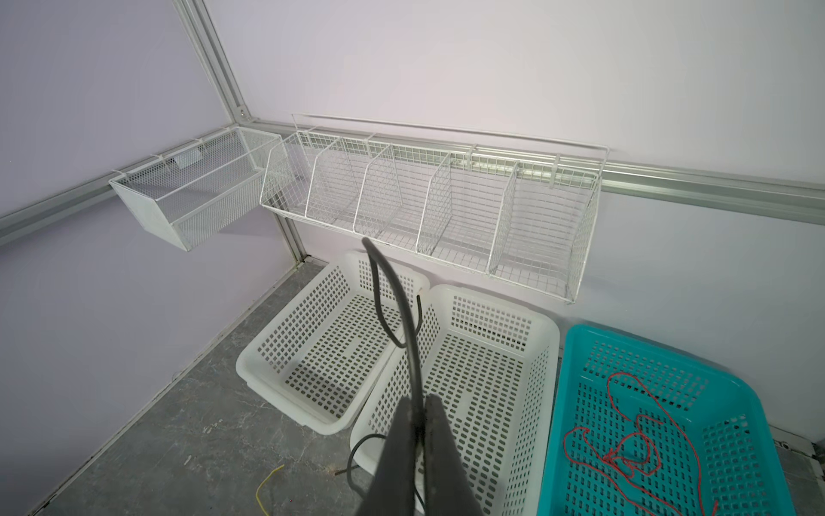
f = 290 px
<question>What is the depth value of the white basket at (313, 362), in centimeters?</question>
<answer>64.0 cm</answer>
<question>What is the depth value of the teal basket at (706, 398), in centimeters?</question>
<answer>47.7 cm</answer>
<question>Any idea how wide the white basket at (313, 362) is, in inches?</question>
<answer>12.0 in</answer>
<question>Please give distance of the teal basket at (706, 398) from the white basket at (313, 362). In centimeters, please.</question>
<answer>72.3 cm</answer>
